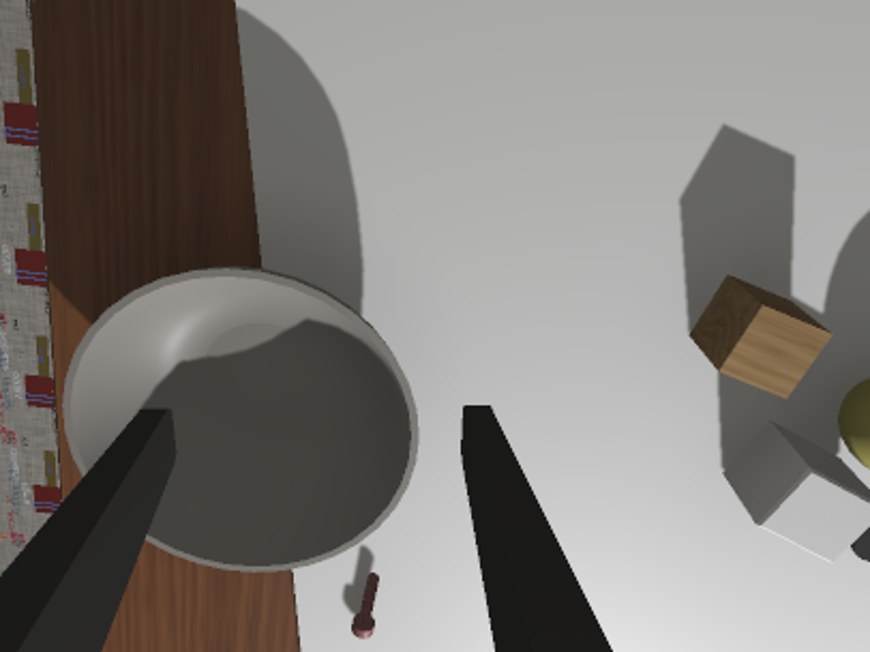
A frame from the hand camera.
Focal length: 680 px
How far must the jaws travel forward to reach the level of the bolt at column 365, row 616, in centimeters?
That'd be 15.0 cm.

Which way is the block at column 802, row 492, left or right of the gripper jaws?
It's right for the block at column 802, row 492.

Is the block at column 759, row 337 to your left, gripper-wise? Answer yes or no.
no

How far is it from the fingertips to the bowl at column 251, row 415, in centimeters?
Roughly 18.7 cm.

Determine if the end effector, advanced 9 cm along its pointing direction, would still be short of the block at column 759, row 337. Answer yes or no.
yes

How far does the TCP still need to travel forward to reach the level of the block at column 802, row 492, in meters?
Still 0.111 m.

